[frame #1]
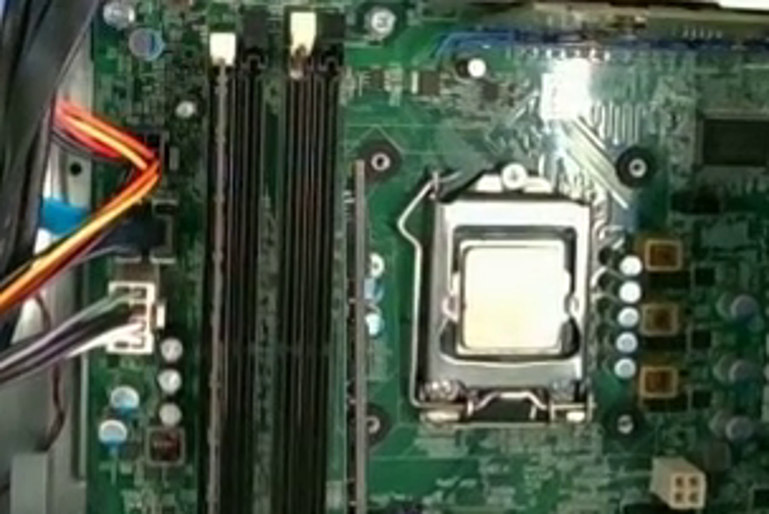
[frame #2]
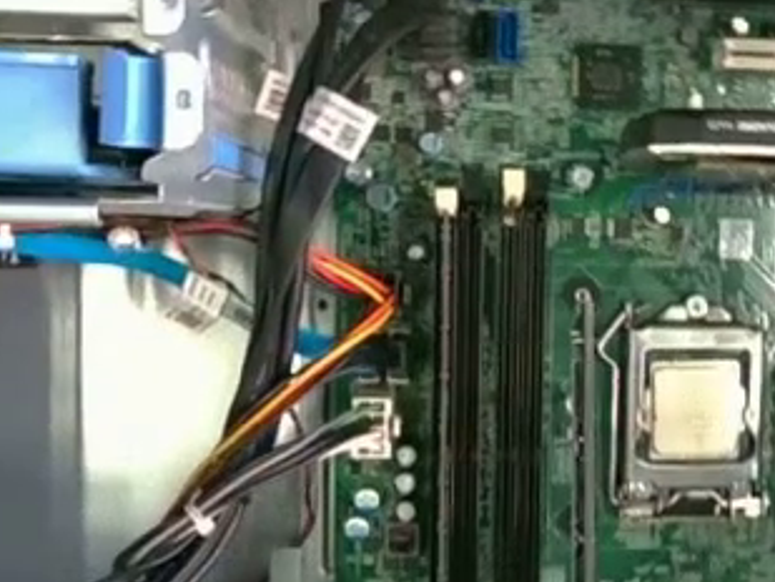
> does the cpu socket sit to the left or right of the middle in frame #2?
right
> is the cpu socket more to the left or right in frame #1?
right
